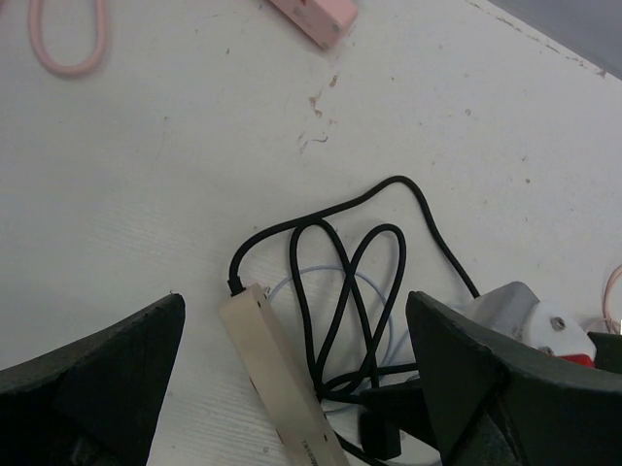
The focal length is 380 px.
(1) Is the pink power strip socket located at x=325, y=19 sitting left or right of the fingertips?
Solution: right
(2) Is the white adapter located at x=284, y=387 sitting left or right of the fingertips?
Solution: left
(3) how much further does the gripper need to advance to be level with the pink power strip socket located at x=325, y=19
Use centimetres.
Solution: 29.9 cm
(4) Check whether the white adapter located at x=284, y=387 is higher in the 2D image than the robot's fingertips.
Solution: no
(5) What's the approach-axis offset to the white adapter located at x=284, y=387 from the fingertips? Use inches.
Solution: 0.8 in
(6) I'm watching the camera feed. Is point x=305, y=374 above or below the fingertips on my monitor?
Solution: below
